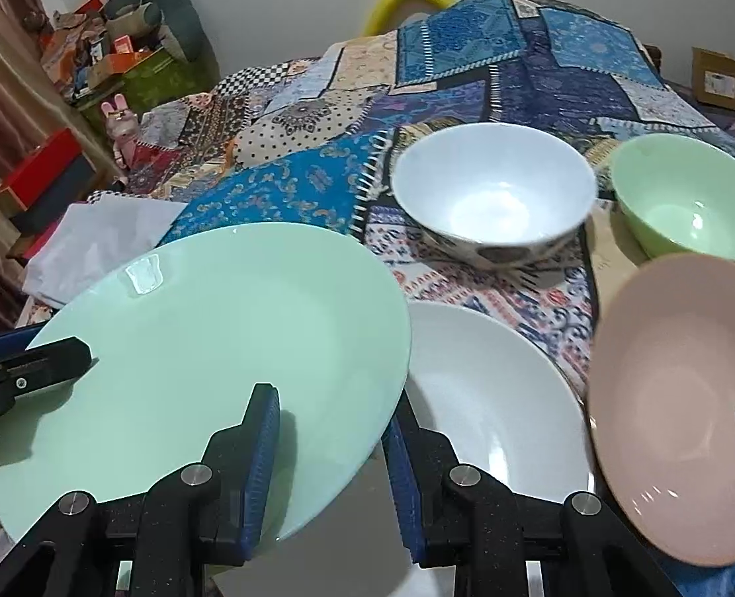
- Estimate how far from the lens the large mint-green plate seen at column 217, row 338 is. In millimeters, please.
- 153mm
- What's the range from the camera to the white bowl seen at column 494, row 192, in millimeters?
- 309mm
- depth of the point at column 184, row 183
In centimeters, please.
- 78.3cm
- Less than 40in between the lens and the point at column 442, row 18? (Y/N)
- Y
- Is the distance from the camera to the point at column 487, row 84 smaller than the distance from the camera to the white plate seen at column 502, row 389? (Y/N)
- N
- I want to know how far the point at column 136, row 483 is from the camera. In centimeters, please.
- 11.6cm
